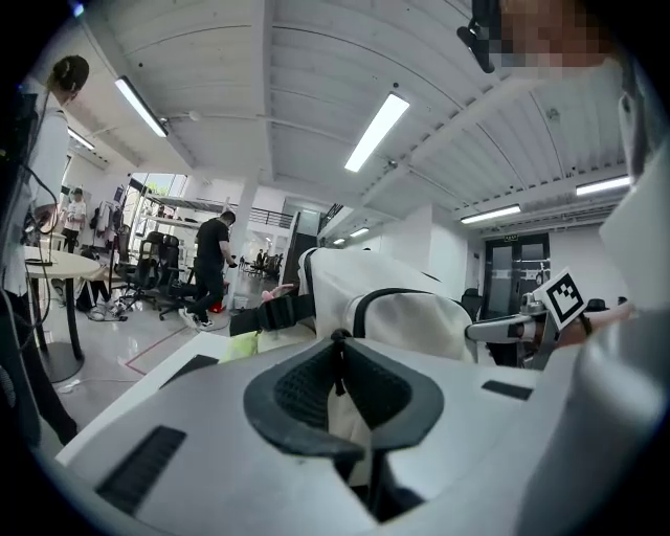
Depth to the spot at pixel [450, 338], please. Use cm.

18.5 cm

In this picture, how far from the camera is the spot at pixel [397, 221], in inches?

158.8 in

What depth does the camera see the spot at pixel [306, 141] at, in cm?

203.0 cm

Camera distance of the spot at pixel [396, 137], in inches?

65.7 in

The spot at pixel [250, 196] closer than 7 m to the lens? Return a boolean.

true

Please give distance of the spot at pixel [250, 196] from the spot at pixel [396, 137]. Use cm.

273.6 cm

